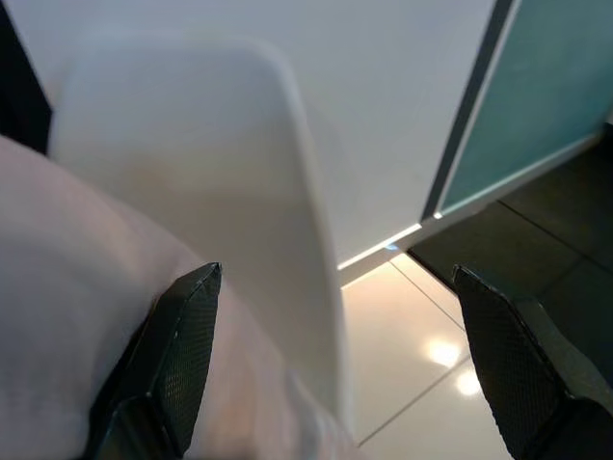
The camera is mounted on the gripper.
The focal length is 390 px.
* **the pillow seen at (75, 317) z distance from camera:** 69 mm
* **the spot at pixel (506, 322)–the pillow seen at (75, 317) distance:** 84 mm
* **measured depth of the spot at pixel (375, 274):** 1164 mm
* **depth of the spot at pixel (172, 253):** 109 mm
* **line length the spot at pixel (122, 407) to the spot at pixel (493, 312):** 76 mm
